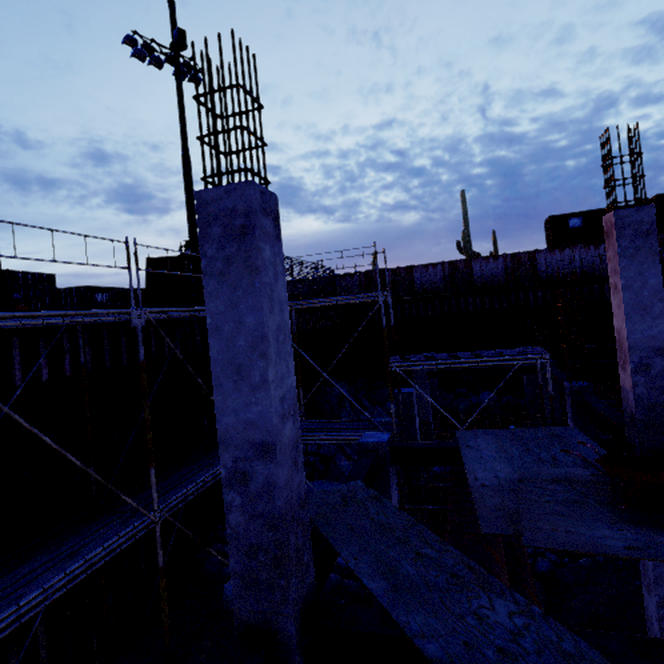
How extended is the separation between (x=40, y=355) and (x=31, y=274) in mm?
13127

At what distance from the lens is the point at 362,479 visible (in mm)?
7402

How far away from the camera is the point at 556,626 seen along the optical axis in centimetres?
379

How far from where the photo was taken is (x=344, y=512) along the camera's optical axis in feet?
20.4

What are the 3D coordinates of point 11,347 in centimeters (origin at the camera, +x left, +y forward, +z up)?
(568, 754, -26)

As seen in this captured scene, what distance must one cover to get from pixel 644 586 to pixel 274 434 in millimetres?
8342

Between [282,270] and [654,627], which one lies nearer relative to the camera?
[282,270]

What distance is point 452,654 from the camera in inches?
142

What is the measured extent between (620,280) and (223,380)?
703 centimetres

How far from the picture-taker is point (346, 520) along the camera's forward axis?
5.98 meters

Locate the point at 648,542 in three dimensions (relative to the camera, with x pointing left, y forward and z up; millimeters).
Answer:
(-3375, 4720, -2230)

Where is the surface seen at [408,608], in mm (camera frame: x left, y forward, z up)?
(-712, 4169, -2581)

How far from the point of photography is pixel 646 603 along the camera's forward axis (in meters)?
8.15

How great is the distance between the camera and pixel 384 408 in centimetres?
2468

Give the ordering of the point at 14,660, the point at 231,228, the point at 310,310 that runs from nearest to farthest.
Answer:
1. the point at 231,228
2. the point at 14,660
3. the point at 310,310

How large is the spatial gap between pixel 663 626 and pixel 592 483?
12.3 ft

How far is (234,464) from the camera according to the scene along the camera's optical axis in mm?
4107

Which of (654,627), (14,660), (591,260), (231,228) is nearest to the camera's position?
(231,228)

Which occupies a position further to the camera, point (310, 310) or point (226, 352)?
point (310, 310)

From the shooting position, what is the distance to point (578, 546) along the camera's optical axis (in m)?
4.78

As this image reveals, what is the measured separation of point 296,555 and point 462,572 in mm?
1782

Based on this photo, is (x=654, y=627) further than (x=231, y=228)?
Yes

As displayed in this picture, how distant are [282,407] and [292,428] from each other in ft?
1.09
